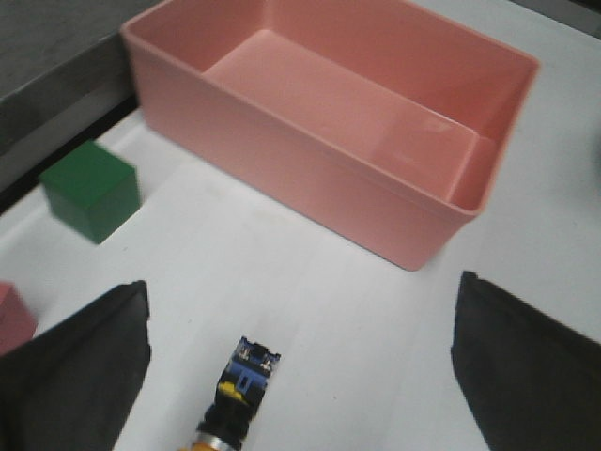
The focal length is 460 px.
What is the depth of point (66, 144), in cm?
40.3
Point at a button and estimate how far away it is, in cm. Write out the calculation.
Pixel: (240, 391)
Opposite edges: (215, 393), (256, 412)
Size in pixels = sqrt((256 - 215)^2 + (412 - 393)^2) = 45 px
True size: about 2.8 cm
Distance from the camera = focal length * true size / size in pixels = 460 * 2.8 / 45 = 28.6 cm
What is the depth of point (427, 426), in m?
0.32
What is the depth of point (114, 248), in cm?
36.5
